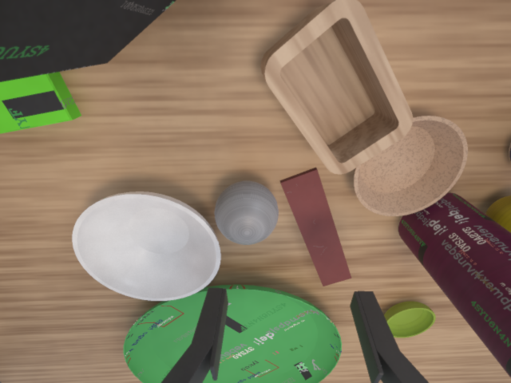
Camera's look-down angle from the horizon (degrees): 59
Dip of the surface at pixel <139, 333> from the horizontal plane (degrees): 34
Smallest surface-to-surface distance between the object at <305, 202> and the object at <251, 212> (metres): 0.01
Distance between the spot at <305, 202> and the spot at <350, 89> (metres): 0.08
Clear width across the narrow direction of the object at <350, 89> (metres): 0.04
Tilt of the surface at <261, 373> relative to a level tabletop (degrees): 0
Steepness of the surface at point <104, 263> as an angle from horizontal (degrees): 53
